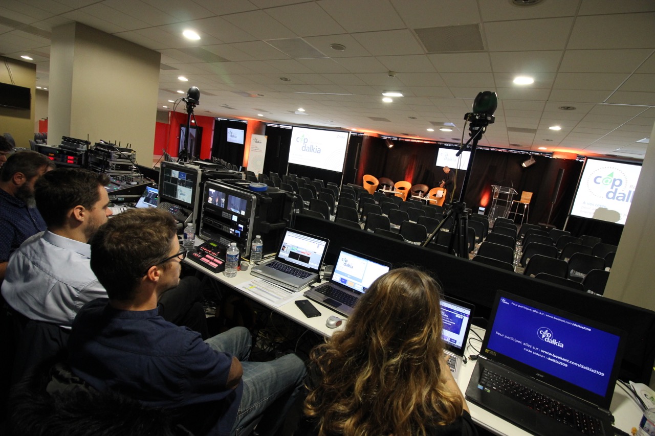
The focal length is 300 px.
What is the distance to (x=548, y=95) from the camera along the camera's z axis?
4152mm

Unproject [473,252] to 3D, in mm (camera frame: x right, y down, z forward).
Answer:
(2510, 589, 5172)

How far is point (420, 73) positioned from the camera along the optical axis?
407cm

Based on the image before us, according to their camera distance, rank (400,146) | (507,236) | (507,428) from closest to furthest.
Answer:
1. (507,428)
2. (507,236)
3. (400,146)

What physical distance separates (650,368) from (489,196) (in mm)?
11945

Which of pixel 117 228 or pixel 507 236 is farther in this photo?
pixel 507 236

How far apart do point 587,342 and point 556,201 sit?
39.2 ft

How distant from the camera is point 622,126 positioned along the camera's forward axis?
205 inches

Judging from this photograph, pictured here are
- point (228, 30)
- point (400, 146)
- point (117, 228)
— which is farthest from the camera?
point (400, 146)

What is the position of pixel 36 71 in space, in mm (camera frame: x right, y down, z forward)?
(-8865, -4460, 9172)

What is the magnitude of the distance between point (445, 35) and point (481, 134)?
1.30 m

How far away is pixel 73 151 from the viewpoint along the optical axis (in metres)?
3.72

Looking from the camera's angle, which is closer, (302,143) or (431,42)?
(431,42)

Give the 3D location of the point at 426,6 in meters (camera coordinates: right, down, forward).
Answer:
(0.79, -1.69, 2.41)

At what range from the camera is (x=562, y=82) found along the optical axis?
3.55 metres

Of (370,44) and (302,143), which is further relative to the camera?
(302,143)

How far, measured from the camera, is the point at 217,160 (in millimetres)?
5652

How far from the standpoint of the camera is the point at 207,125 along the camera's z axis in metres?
17.7

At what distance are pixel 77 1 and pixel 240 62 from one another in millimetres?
2101

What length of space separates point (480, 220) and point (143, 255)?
7157mm

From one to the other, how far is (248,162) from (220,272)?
1144 centimetres

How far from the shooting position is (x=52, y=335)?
1138 mm

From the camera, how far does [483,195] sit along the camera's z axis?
12.4m
